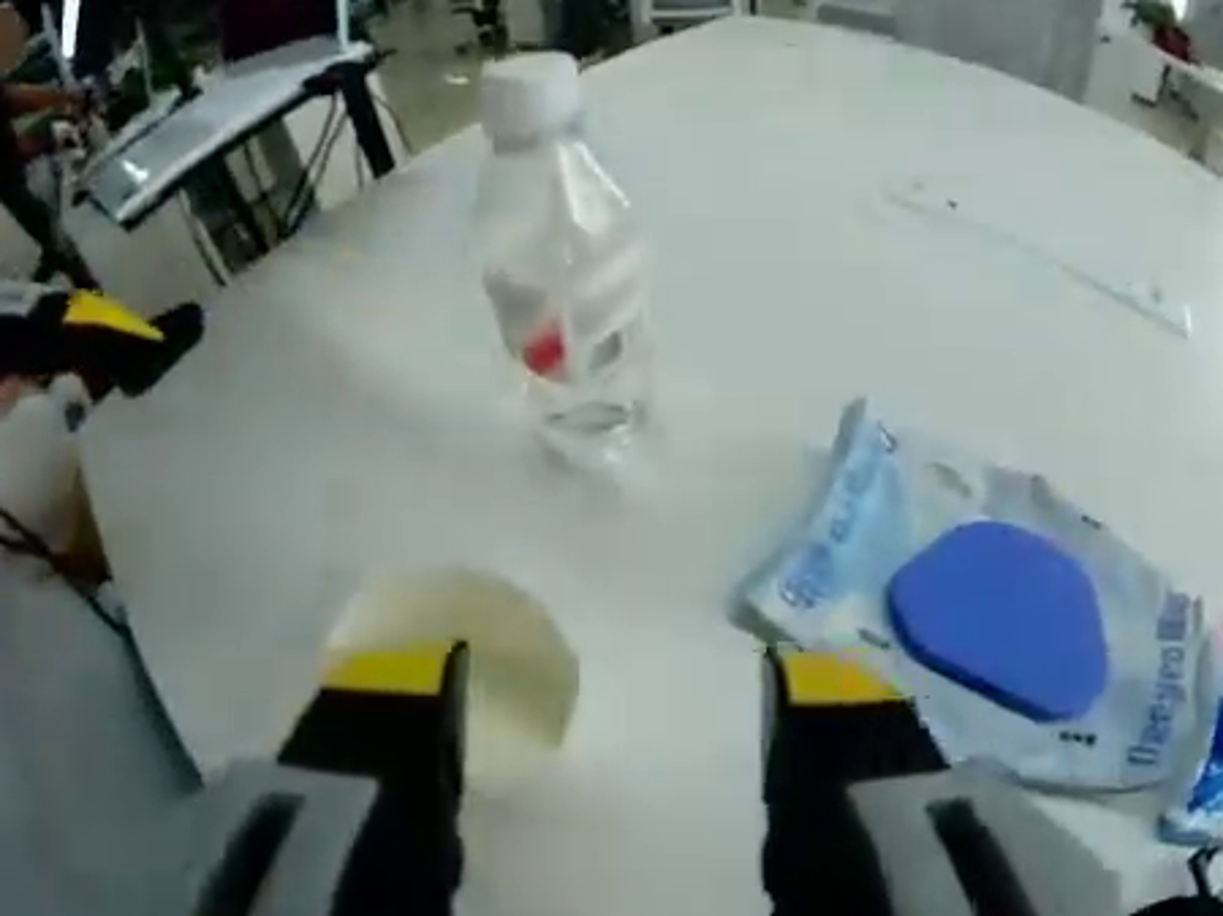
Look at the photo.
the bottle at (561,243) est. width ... 2 inches
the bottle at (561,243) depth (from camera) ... 7 inches
